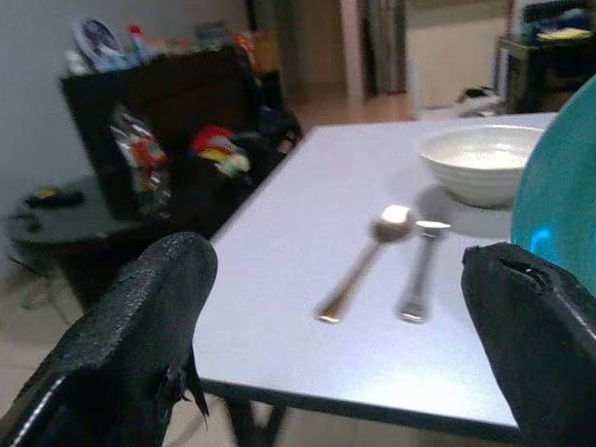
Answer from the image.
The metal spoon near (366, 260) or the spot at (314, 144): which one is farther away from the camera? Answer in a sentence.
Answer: Of the metal spoon near (366, 260) and the spot at (314, 144), the one with the larger depth is the spot at (314, 144).
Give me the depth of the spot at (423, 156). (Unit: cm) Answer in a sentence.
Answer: The depth of the spot at (423, 156) is 42.5 centimetres.
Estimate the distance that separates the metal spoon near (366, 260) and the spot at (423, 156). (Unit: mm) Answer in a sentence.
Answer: The distance from the metal spoon near (366, 260) to the spot at (423, 156) is 137 millimetres.
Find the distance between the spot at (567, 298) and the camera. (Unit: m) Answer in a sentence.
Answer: The range from the camera to the spot at (567, 298) is 0.067 metres.
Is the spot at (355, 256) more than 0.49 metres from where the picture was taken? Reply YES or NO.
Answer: NO
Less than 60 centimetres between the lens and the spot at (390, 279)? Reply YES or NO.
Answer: YES
